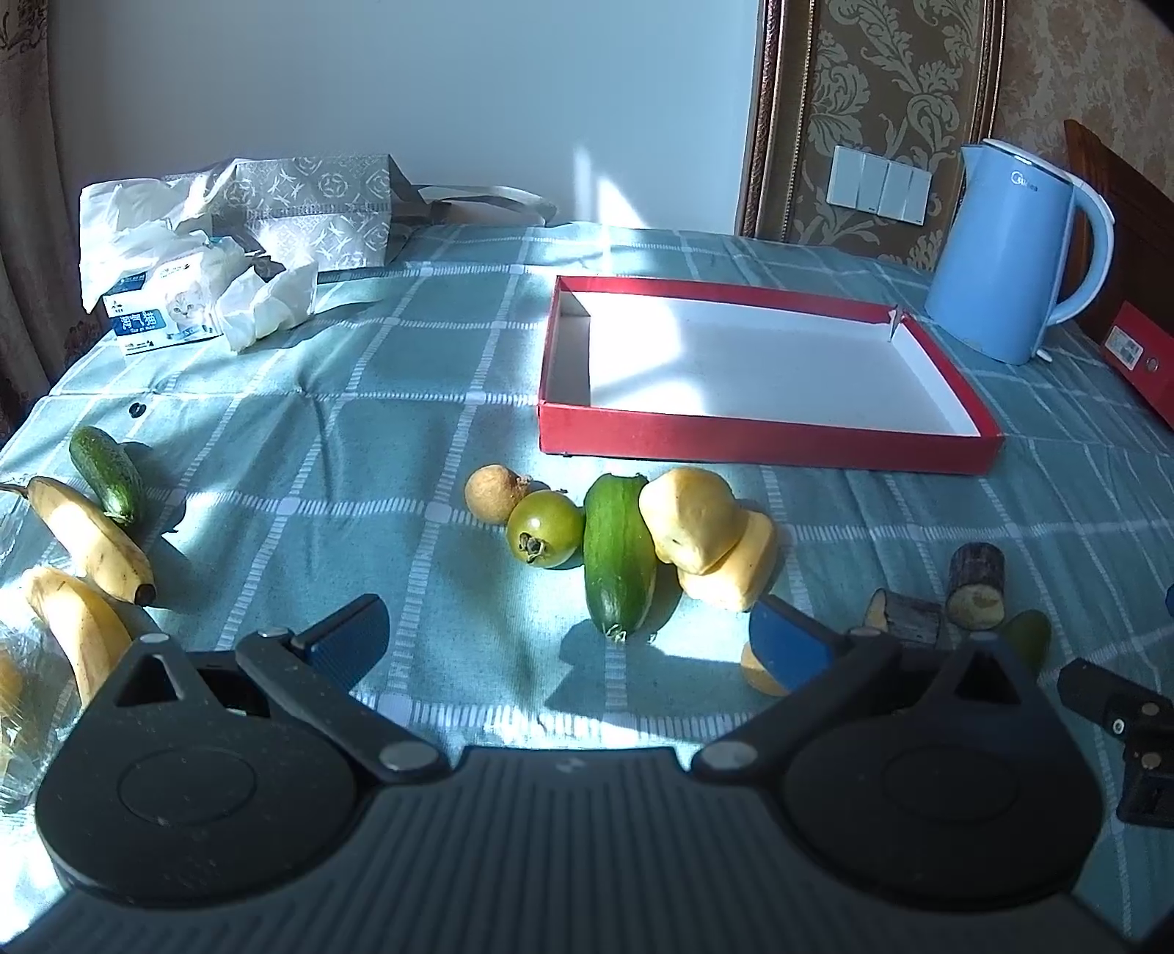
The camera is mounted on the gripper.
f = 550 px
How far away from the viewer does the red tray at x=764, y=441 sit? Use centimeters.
Around 29.0 cm
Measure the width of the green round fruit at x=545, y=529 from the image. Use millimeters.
Around 34 mm
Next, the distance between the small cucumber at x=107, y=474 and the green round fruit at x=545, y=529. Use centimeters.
Around 26.8 cm
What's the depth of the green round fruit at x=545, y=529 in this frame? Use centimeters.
Around 23.2 cm
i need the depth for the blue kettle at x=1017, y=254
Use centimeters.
Around 38.8 cm
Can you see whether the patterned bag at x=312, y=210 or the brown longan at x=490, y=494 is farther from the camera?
The patterned bag
